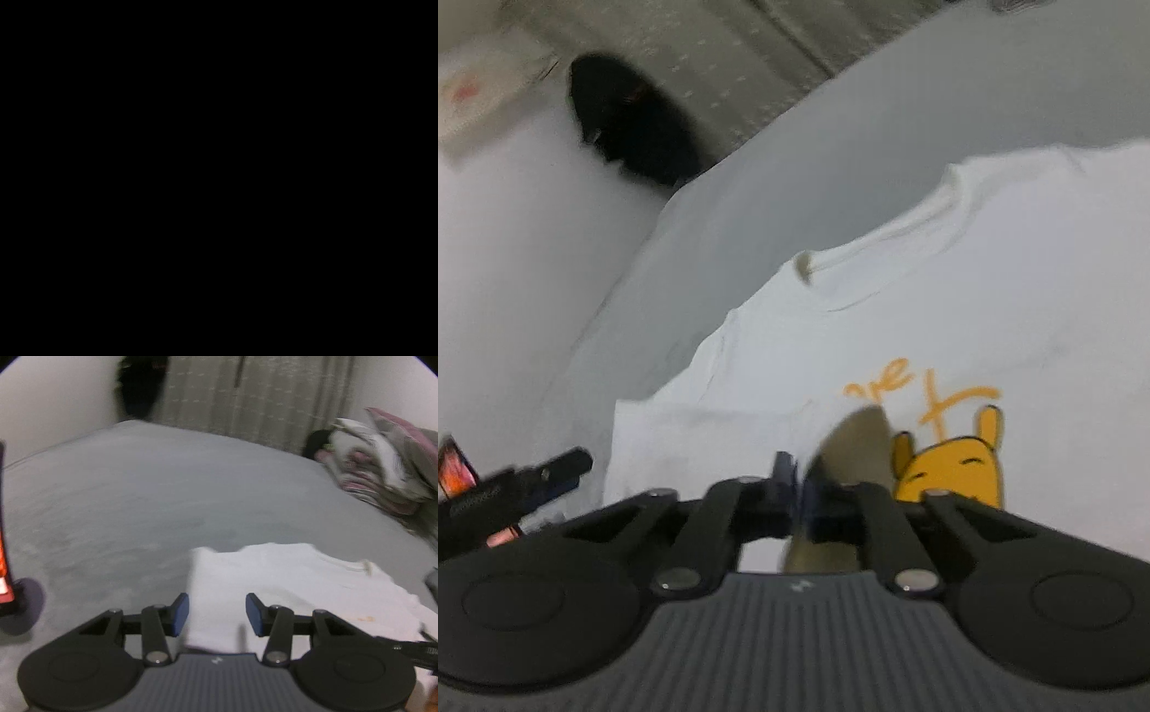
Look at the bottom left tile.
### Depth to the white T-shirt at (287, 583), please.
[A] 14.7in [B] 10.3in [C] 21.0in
[B]

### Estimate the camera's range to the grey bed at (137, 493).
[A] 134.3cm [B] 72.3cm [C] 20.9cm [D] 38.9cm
[D]

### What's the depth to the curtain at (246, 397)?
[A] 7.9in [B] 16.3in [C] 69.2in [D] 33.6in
[C]

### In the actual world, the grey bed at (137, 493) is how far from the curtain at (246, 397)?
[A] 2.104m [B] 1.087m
[A]

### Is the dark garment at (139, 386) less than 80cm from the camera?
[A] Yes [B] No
[B]

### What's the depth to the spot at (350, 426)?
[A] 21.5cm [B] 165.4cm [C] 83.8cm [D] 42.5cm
[C]

